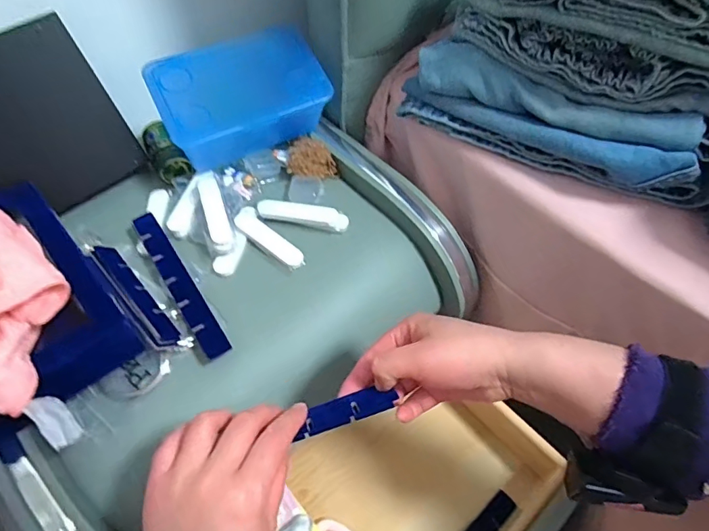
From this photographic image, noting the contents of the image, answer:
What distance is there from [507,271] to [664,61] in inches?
9.08

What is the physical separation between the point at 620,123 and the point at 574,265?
128 mm

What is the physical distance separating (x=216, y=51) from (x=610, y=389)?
46.2cm

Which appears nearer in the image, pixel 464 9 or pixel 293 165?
pixel 464 9

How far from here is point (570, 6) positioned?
36.4 centimetres

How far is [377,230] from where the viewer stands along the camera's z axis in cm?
51.7

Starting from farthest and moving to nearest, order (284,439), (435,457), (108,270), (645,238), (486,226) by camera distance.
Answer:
(435,457)
(486,226)
(108,270)
(645,238)
(284,439)

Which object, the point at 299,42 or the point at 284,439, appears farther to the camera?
the point at 299,42

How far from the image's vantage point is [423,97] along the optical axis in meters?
0.468

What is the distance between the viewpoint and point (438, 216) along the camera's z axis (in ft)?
1.682

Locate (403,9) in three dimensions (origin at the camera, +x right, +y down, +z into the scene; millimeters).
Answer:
(49, -256, 470)

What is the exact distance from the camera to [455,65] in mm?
430

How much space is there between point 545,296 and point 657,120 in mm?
190

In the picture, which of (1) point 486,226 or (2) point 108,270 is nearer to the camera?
(2) point 108,270

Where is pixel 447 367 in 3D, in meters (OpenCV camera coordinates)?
(0.063, 0.069, 0.320)

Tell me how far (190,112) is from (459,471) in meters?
0.490

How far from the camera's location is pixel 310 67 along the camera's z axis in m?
0.487

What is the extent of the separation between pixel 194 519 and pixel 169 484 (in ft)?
0.092

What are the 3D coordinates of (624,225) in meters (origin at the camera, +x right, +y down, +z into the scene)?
(0.233, -0.035, 0.404)

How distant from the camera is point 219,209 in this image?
487mm

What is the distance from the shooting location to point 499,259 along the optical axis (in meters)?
0.498

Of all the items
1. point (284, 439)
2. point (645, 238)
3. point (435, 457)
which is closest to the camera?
point (284, 439)

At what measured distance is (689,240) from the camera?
383mm
